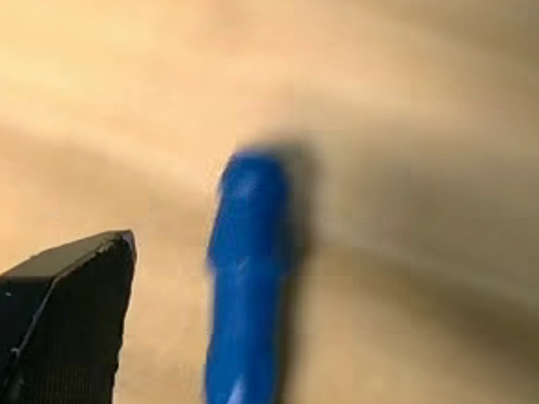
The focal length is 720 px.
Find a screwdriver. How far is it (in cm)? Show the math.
Pixel: (243, 335)
Opposite edges: (204, 386), (275, 391)
Span in the image = sqrt((275 - 204)^2 + (391 - 386)^2) = 71 px
Physical span: about 1.8 cm
Distance = focal length * physical span / span in the image = 720 * 1.8 / 71 = 18.3 cm
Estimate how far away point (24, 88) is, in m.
0.22
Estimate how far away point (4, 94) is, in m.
0.22
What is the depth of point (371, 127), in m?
0.21
